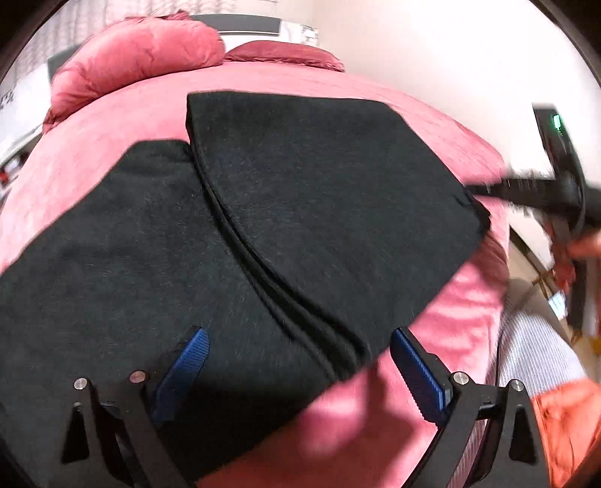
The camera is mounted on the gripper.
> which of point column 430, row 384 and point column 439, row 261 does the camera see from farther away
Comparing point column 439, row 261 and point column 430, row 384, the more distant object is point column 439, row 261.
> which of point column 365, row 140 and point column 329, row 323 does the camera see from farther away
Comparing point column 329, row 323 and point column 365, row 140, the more distant object is point column 365, row 140.
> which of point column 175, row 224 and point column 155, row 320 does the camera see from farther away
Comparing point column 155, row 320 and point column 175, row 224, the more distant object is point column 175, row 224.
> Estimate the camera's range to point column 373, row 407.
In this image, the depth of point column 373, row 407 is roughly 106 mm.
